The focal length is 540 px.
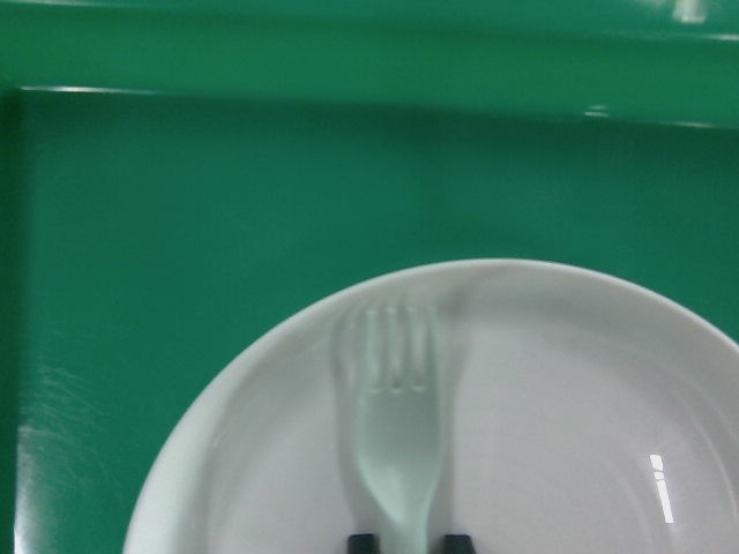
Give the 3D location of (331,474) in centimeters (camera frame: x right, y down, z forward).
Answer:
(-1.0, 5.3, 14.7)

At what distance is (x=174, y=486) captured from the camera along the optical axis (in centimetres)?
14.7

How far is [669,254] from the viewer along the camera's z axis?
148 mm

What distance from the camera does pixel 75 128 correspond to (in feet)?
0.48

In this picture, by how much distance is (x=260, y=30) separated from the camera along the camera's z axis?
124 mm

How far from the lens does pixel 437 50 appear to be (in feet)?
0.42

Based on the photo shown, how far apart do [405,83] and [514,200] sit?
0.141 feet

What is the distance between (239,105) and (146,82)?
0.03 m

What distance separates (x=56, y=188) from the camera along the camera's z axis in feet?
0.49

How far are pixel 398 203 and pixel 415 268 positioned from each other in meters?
0.02

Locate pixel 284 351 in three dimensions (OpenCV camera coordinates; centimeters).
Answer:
(-2.3, 2.0, 14.8)

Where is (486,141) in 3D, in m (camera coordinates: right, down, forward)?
(0.032, -0.038, 0.147)

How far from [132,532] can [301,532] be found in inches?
1.91

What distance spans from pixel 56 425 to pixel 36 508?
0.083 ft

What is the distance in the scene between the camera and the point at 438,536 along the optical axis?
0.14 m

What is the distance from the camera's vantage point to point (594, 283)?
143mm

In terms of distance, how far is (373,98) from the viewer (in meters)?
0.14

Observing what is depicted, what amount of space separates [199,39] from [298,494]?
120mm
